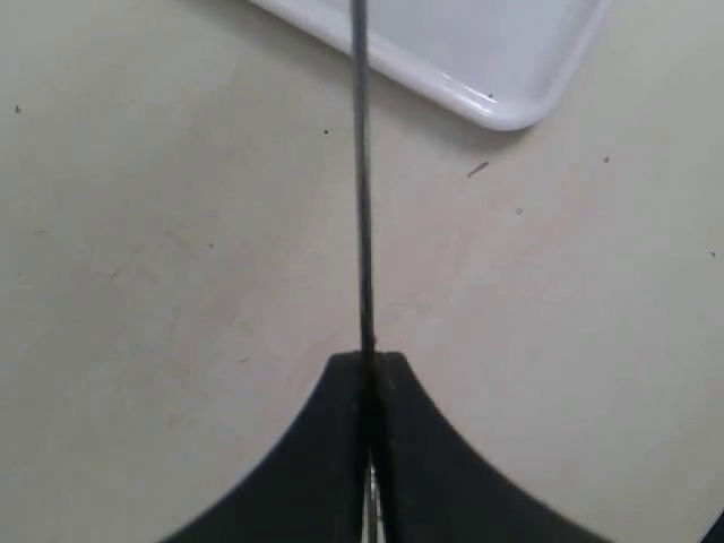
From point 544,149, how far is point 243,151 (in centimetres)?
16.1

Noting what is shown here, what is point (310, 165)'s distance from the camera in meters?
0.298

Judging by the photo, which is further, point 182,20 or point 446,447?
point 182,20

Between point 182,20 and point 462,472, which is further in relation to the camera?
point 182,20

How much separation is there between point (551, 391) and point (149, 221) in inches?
9.11

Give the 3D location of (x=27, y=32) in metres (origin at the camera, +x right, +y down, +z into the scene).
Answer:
(-0.175, -0.113, 0.297)

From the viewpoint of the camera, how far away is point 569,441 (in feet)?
0.980

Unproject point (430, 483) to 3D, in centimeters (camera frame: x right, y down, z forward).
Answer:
(0.9, 3.0, 7.1)

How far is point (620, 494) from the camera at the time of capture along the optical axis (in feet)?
0.980

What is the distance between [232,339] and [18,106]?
166mm

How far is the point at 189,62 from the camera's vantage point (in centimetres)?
29.8

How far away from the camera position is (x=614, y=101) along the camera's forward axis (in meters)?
0.303

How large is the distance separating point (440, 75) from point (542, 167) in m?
0.074

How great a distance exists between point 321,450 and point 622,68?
11.67 inches

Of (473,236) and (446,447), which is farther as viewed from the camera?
(473,236)

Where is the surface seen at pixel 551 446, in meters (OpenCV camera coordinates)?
(0.102, 0.106, 0.298)

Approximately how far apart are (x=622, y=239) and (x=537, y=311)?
6.0 cm

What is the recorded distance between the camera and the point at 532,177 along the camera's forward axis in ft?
0.988

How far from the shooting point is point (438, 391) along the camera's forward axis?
0.297 meters

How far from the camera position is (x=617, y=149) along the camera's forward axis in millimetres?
303

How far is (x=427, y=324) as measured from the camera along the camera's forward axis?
29.8 cm
